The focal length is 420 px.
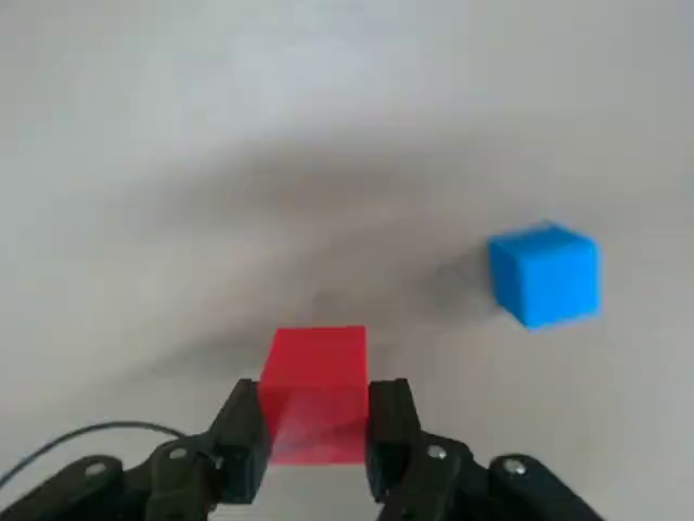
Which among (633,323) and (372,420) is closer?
(372,420)

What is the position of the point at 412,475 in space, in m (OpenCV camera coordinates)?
(0.013, 0.046, 0.091)

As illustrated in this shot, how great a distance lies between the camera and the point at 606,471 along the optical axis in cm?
27.1

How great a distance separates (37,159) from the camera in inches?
6.98

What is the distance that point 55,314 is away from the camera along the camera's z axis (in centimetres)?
20.0

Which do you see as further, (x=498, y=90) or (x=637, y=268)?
(x=637, y=268)

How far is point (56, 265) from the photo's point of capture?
0.631 feet

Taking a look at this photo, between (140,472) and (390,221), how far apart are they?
143 millimetres

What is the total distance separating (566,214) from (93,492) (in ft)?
0.708

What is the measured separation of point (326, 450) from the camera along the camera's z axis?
0.127 m

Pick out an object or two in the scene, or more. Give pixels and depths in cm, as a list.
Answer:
- blue magnetic block (543, 274): 18.1 cm
- red magnetic block (316, 390): 11.8 cm

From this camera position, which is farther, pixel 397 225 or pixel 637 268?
pixel 637 268

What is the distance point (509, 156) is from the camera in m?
0.197

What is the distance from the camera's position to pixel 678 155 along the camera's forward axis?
0.675ft

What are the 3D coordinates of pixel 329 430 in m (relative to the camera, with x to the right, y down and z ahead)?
(-0.006, 0.049, 0.123)

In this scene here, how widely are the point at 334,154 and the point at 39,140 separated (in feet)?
0.409

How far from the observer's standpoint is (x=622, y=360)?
24.3 centimetres

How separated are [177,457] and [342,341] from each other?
0.204 feet
